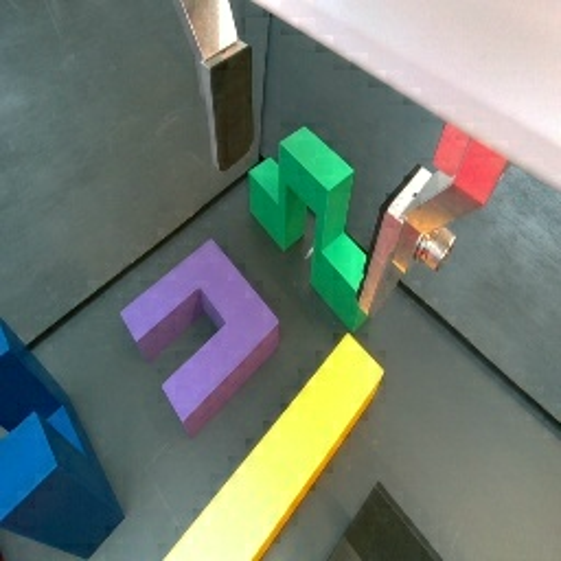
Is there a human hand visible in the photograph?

No, there is not.

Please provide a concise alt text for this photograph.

Colorful geometric blocks rest in the corner of a dark gray enclosure beneath a robotic gripper.

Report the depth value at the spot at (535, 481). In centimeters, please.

26.6 cm

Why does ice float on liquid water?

Ice floats because it is less dense than liquid water.

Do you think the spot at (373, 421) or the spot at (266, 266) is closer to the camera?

The spot at (373, 421)

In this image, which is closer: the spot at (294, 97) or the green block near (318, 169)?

The green block near (318, 169)

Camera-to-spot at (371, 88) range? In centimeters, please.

35.9 cm

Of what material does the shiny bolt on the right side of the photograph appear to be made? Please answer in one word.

Metal

